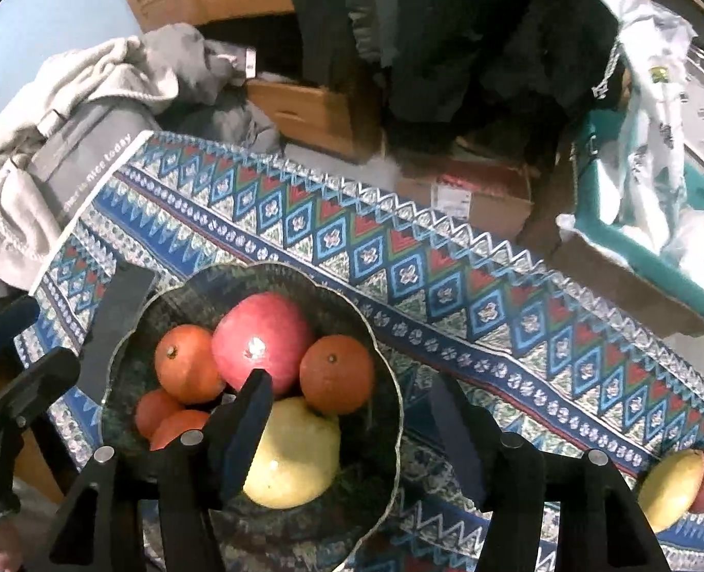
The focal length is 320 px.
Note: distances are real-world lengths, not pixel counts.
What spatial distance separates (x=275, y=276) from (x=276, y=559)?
22.2 cm

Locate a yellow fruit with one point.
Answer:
(669, 490)

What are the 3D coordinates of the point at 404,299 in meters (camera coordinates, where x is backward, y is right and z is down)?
(-0.246, 0.041, 0.011)

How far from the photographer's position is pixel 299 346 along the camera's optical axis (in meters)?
0.193

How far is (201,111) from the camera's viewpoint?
61.8cm

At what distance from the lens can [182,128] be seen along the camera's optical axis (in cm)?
58.9

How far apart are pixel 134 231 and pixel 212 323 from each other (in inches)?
7.24

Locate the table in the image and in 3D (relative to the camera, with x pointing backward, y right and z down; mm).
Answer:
[467,285], at (-239, 91, -1)

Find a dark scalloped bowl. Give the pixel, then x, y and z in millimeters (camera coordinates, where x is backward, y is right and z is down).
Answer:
[387,377], at (-178, 21, 53)

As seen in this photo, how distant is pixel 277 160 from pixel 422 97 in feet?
0.704

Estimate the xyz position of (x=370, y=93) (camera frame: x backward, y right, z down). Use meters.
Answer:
(-0.617, 0.043, -0.434)

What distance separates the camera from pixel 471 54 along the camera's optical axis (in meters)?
0.307

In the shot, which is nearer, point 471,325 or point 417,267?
point 471,325

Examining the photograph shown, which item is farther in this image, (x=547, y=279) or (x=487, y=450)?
(x=547, y=279)

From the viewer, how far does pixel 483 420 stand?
0.081 m

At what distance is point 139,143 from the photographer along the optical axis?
0.373 metres

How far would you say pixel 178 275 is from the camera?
0.966ft

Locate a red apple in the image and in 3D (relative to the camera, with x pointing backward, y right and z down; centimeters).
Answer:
(261, 344), at (-18.5, -5.5, 3.5)

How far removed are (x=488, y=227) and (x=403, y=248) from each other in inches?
15.41

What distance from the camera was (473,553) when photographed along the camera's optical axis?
0.149 m

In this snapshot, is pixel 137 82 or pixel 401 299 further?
pixel 137 82
